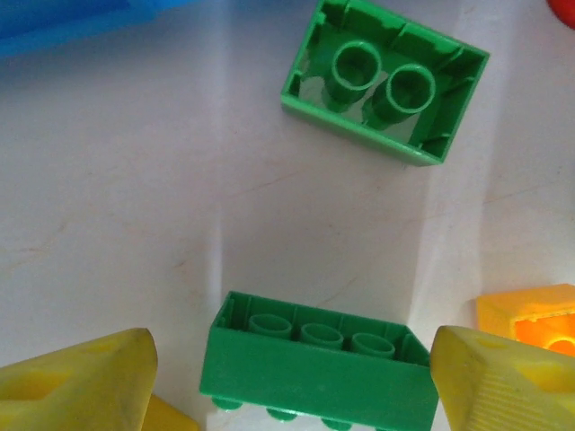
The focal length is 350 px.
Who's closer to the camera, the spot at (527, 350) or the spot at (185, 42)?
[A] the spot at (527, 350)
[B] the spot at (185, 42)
A
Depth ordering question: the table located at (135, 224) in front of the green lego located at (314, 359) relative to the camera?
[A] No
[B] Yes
A
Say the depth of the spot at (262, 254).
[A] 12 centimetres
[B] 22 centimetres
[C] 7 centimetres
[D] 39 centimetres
A
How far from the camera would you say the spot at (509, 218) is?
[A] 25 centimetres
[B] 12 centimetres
B
